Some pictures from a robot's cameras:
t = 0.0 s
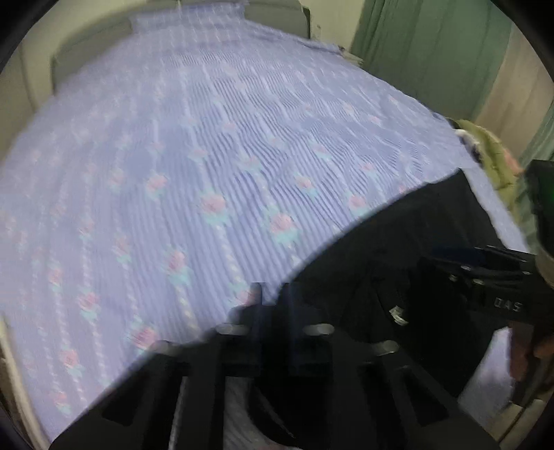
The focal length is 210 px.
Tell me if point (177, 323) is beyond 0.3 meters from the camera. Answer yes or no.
no

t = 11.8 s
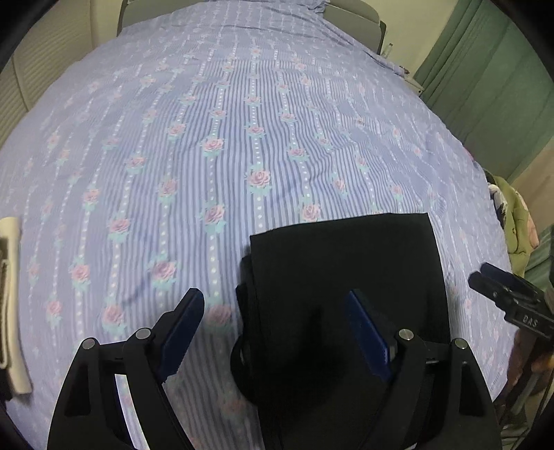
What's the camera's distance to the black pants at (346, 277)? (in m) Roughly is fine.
0.17

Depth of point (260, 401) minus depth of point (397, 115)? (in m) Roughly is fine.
-0.28

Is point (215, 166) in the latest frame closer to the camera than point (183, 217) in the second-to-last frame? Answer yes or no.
no

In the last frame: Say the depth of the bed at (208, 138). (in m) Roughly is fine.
0.23

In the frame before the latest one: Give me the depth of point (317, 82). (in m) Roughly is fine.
0.40

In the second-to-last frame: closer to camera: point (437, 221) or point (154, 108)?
point (437, 221)

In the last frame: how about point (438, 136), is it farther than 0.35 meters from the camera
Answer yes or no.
yes

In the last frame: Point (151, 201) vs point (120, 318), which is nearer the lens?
point (120, 318)

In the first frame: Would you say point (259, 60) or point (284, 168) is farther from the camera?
point (259, 60)

